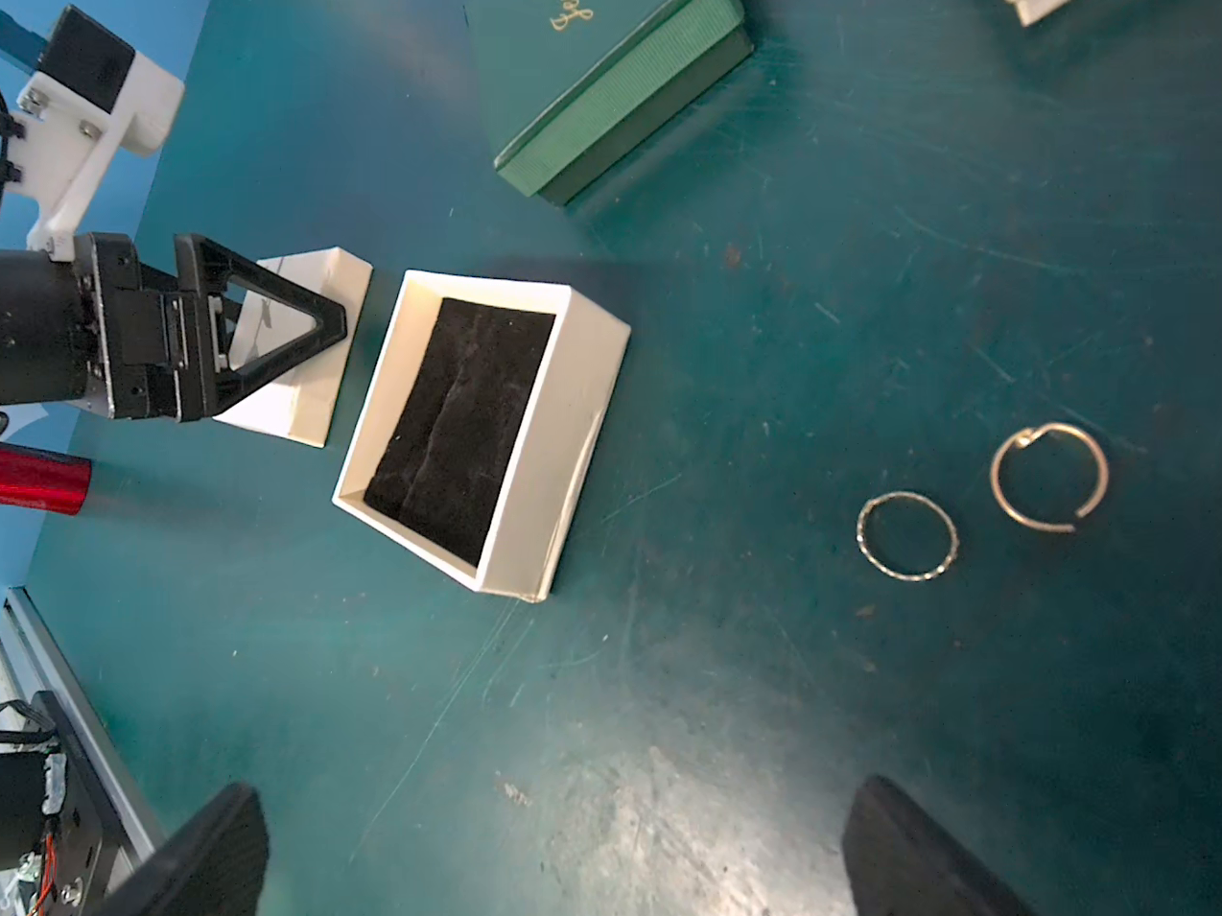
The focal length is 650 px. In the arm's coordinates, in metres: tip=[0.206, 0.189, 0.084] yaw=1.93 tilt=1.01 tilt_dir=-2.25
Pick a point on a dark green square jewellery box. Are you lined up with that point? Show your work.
Dark green square jewellery box: pixel (607, 13)
Going straight down, the gripper lands at: (769, 802)
Gap right in the picture ≈ -0.010 m
Gap up in the picture ≈ 0.204 m
Picture right, in the arm's axes = (cos(yaw), sin(yaw)) = (cos(1.93), sin(1.93)) = (-0.352, 0.936)
Picture up, in the arm's axes = (-sin(yaw), cos(yaw)) = (-0.936, -0.352)
Move = gap right × picture right + gap up × picture up = -0.010 × (-0.352, 0.936) + 0.204 × (-0.936, -0.352) = (-0.187, -0.081) m
Goal = tip + move = (0.206, 0.189) + (-0.187, -0.081) = (0.019, 0.108) m
Distance to move = √((-0.187)² + (-0.081)²) = 0.204 m
Lined up (within 0.02 m)? 0.204 ≥ 0.02, so no
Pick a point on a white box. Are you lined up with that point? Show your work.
White box: pixel (575, 381)
Going straight down, the gripper lands at: (769, 802)
Gap right in the picture ≈ -0.038 m
Gap up in the picture ≈ 0.105 m
Picture right, in the arm's axes = (cos(yaw), sin(yaw)) = (cos(1.93), sin(1.93)) = (-0.352, 0.936)
Picture up, in the arm's axes = (-sin(yaw), cos(yaw)) = (-0.936, -0.352)
Move = gap right × picture right + gap up × picture up = -0.038 × (-0.352, 0.936) + 0.105 × (-0.936, -0.352) = (-0.085, -0.073) m
Goal = tip + move = (0.206, 0.189) + (-0.085, -0.073) = (0.121, 0.116) m
Distance to move = √((-0.085)² + (-0.073)²) = 0.112 m
Lined up (within 0.02 m)? 0.112 ≥ 0.02, so no
